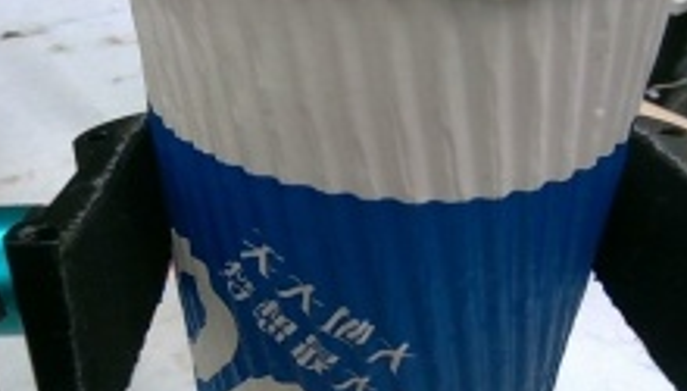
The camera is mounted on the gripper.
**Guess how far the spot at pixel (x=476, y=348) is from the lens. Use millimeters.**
That's 79 millimeters.

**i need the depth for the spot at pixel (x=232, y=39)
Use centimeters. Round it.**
Looks like 6 centimeters.

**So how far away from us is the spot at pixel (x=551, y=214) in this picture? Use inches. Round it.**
Around 3 inches.

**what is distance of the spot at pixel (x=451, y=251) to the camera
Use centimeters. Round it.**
7 centimeters.

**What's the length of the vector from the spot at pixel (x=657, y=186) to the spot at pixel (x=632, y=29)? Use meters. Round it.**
I'd say 0.03 meters.

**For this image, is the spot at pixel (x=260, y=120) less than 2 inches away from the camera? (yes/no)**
no

